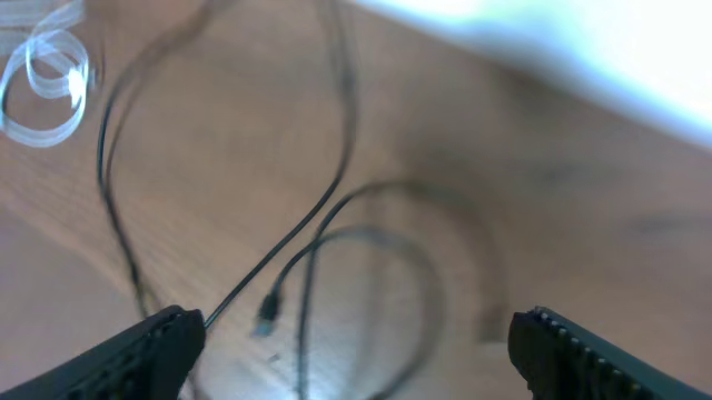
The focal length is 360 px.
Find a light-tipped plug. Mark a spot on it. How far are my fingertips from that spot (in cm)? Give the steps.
Where the fingertips would meet: pixel (354, 328), depth ≈ 9.5 cm
Light-tipped plug: pixel (268, 312), depth ≈ 29.4 cm
Ahead = object depth − fingertip depth = 29.4 − 9.5 = 19.9 cm
Right of the fingertips ≈ -7.2 cm
Down from the fingertips ≈ 5.8 cm
Straight-line distance = √(ahead² + right² + down²) = √(19.9² + (-7.2)² + 5.8²) = 21.9 cm
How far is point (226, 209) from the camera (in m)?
0.320
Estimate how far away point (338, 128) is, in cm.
33.1
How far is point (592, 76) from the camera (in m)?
0.304
